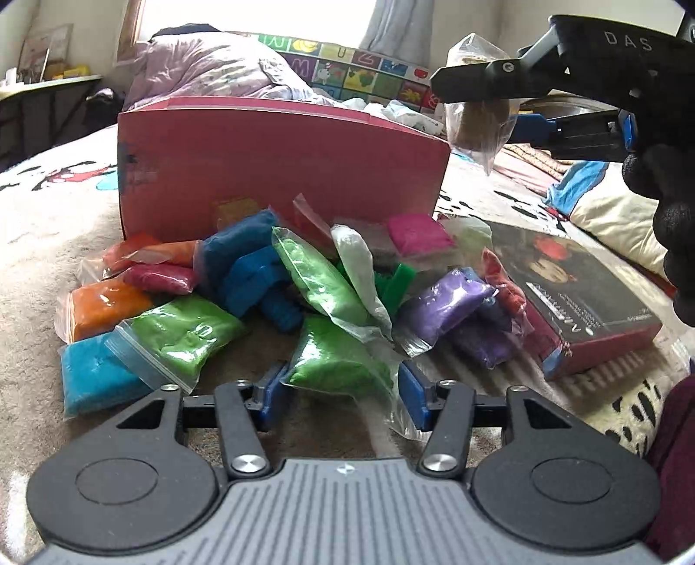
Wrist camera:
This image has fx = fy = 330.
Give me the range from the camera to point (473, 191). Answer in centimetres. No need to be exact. I'd say 63 centimetres.
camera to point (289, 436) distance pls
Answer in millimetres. The camera is 131 millimetres from point (289, 436).
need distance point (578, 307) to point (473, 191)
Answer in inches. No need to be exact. 18 inches
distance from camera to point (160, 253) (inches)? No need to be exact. Estimated at 6 inches.
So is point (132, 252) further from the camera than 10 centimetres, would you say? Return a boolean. True
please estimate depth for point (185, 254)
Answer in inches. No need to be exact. That's 7 inches.
